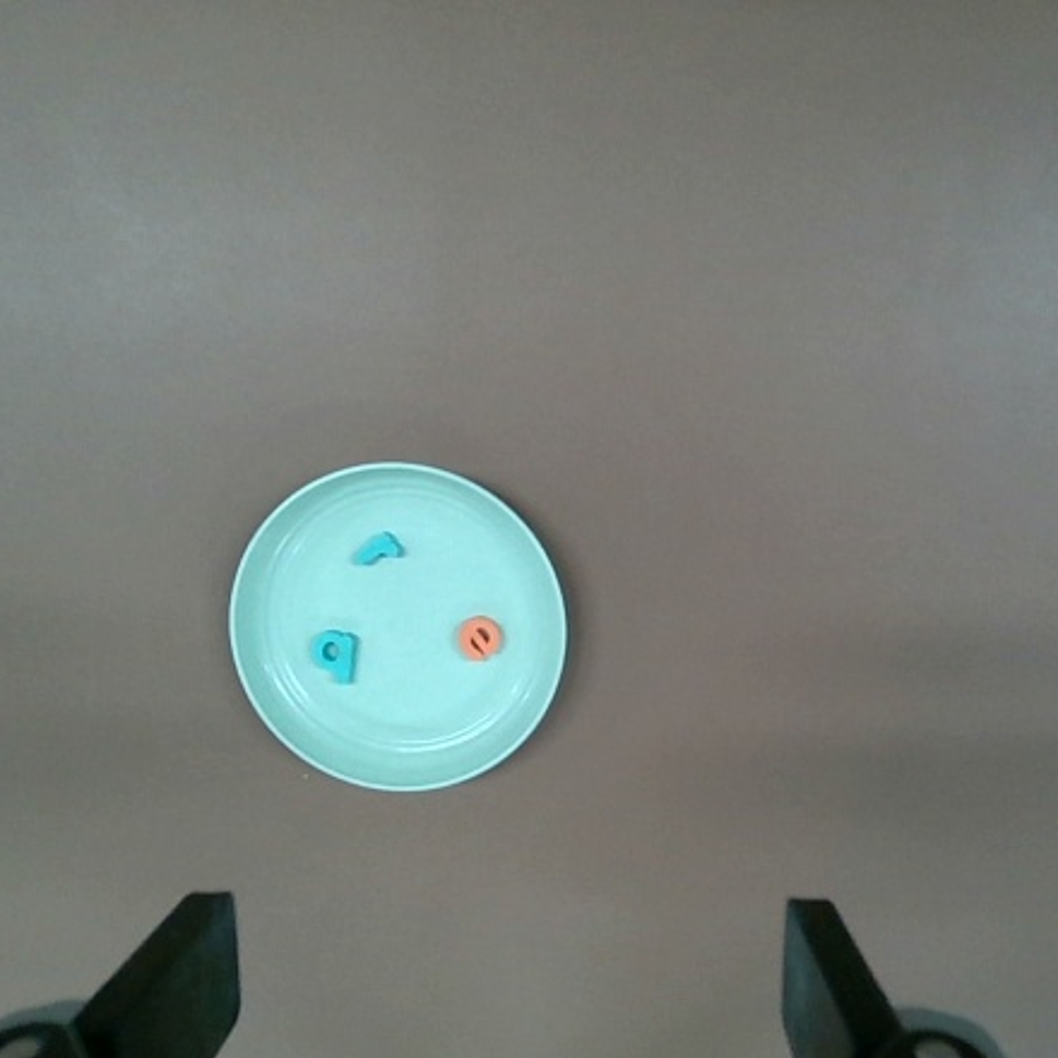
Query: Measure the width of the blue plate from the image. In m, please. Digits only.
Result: 0.198
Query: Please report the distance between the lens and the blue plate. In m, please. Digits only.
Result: 0.579
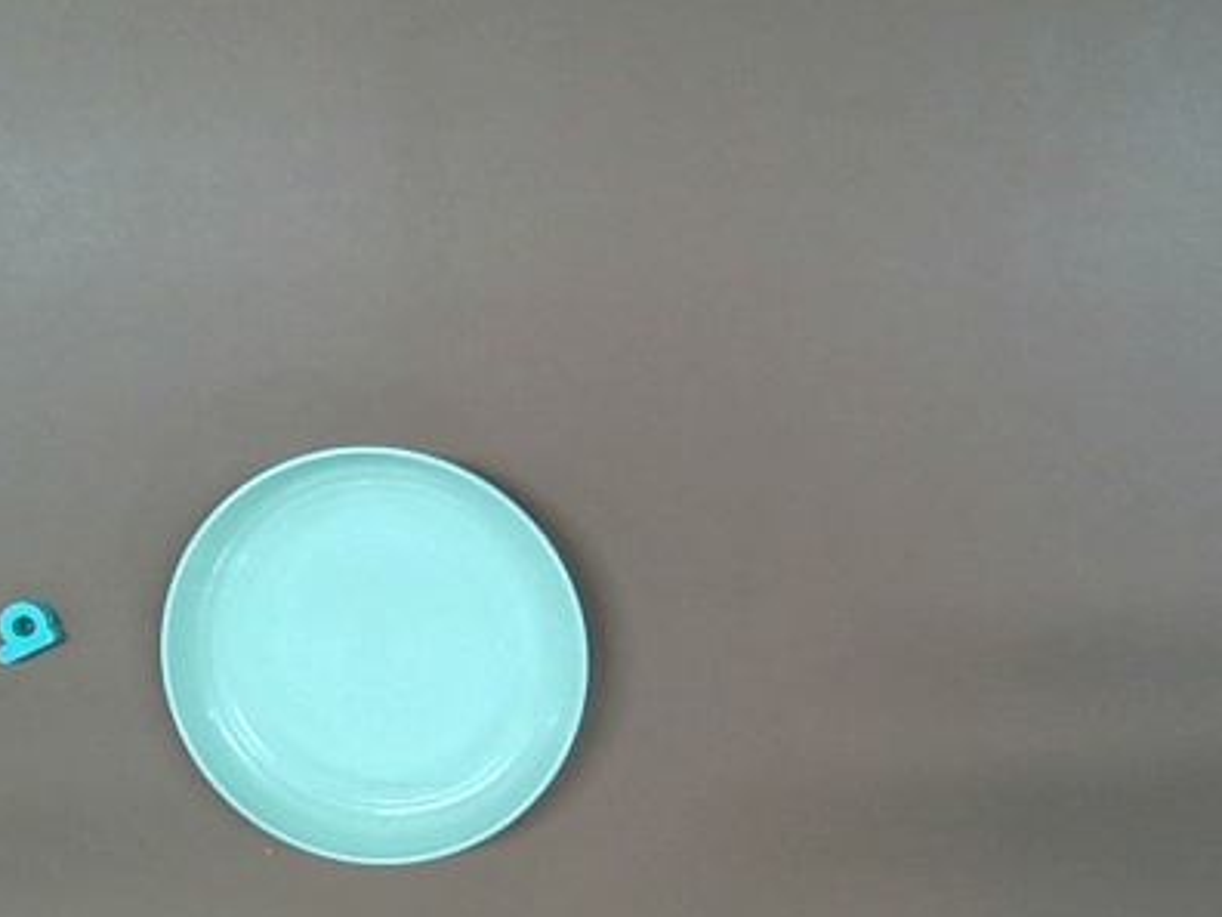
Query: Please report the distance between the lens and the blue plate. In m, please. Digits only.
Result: 0.574
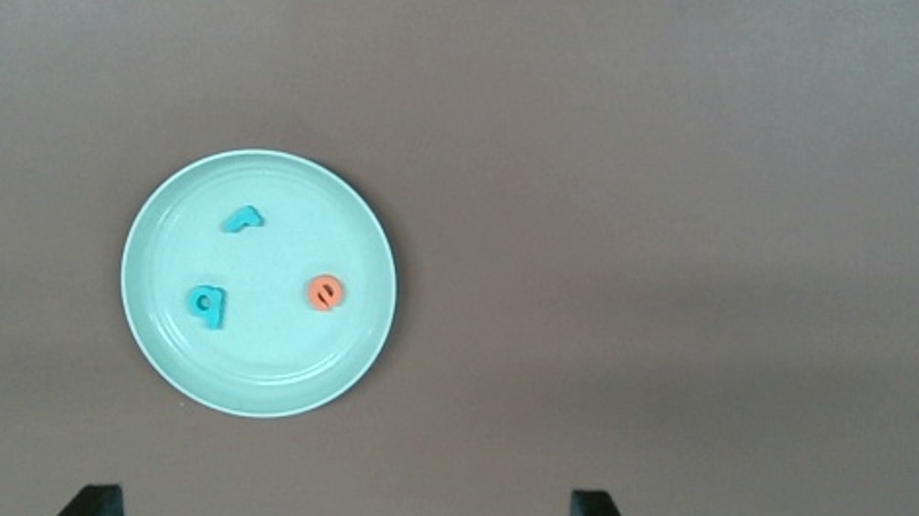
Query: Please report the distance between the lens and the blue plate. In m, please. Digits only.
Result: 0.562
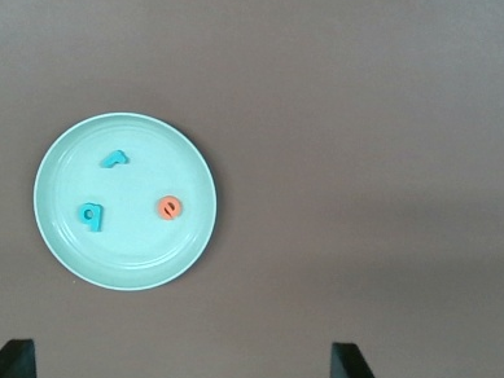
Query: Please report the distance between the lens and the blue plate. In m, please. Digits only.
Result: 0.560
